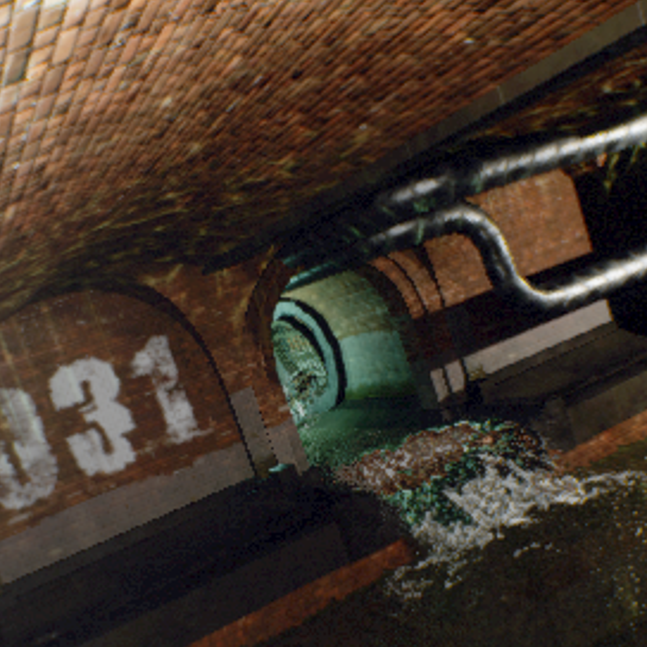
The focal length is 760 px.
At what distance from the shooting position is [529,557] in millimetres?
13469

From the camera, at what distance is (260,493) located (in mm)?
13259

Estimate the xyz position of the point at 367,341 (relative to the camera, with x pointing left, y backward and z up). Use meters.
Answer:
(-1.03, -18.63, -0.52)

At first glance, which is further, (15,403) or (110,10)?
(15,403)

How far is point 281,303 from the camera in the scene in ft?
68.3

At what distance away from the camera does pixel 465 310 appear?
52.0 feet

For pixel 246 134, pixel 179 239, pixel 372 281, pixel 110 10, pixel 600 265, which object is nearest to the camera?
pixel 110 10

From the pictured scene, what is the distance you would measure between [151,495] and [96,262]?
449 cm

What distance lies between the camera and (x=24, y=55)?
9.68ft

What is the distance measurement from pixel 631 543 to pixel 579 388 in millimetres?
3099

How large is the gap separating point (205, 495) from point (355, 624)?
135 inches

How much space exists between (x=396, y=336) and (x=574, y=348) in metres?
3.91

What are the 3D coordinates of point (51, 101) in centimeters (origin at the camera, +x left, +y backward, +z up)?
(128, -361, 102)

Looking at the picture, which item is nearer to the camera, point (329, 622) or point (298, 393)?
point (329, 622)

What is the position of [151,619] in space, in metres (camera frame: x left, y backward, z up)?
(2.42, -10.15, -4.16)

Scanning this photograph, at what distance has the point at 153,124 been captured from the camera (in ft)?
16.3

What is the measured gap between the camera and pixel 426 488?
13.2m

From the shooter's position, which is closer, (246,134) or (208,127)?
(208,127)

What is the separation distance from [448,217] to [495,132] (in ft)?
6.64

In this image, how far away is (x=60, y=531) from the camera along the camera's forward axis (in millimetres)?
11903

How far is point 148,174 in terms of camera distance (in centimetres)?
632

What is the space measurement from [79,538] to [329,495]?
417 centimetres

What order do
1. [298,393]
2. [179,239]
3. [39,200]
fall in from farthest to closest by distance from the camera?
[298,393] → [179,239] → [39,200]
